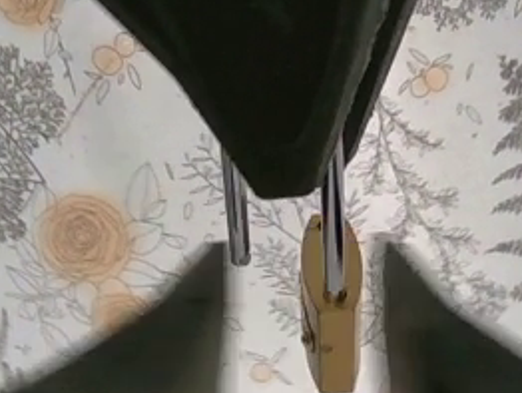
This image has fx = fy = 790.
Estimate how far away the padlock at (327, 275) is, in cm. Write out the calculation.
Physical span ≈ 1.2 cm
Edge pixels: (301, 275), (361, 275)
Span in the image = 361 - 301 = 60 px
Distance from the camera = focal length · physical span / span in the image = 790 · 1.2 / 60 = 15.8 cm
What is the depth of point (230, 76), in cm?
11.8
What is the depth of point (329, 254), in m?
0.15
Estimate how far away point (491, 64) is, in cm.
32.2
